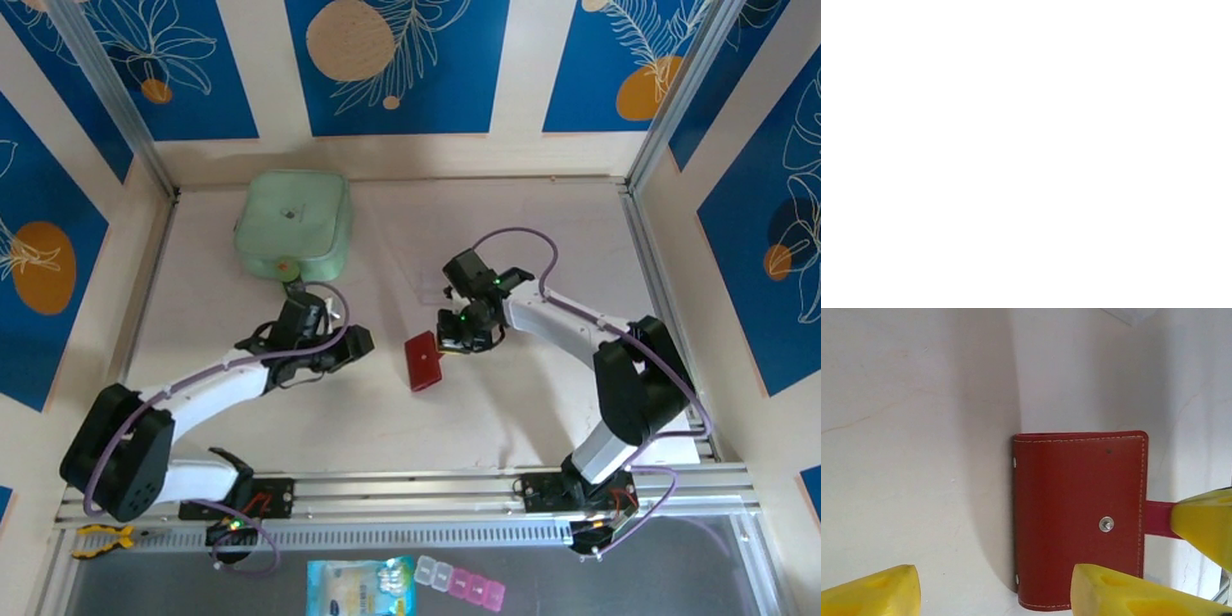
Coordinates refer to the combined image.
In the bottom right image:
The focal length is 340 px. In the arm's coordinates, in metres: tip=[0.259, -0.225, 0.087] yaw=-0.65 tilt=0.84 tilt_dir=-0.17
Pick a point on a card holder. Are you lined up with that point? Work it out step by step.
Card holder: pixel (1079, 518)
Going straight down, the gripper lands at: (880, 528)
Gap right in the picture: about 0.101 m
Gap up in the picture: about -0.010 m (measured parallel to the ground, though from here the point appears above the landing spot)
Picture right, in the arm's axes = (cos(yaw), sin(yaw)) = (cos(-0.65), sin(-0.65)) = (0.796, -0.605)
Picture up, in the arm's axes = (-sin(yaw), cos(yaw)) = (0.605, 0.796)
Move = gap right * picture right + gap up * picture up = 0.101 * (0.796, -0.605) + (-0.010) * (0.605, 0.796) = (0.074, -0.069) m
New position = tip + move = (0.259, -0.225) + (0.074, -0.069) = (0.333, -0.294) m
Distance to move = sqrt(0.074^2 + (-0.069)^2) = 0.101 m
Lined up (within 0.02 m)? 0.101 >= 0.02, so no
